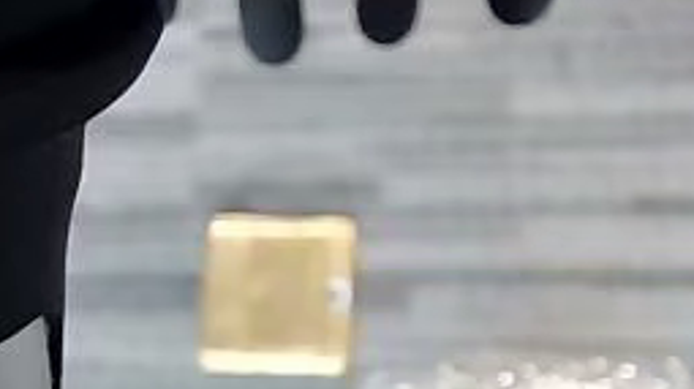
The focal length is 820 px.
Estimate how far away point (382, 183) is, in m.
0.62
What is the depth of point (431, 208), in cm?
61.4
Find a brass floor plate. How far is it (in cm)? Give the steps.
Pixel: (278, 295)
Edges: (275, 373), (280, 215)
Apparent size = √((280 - 275)² + (373 - 215)²) = 158 px
Real size ≈ 11.8 cm
Distance = focal length × real size / apparent size = 820 × 11.8 / 158 = 61.2 cm
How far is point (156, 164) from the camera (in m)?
0.65
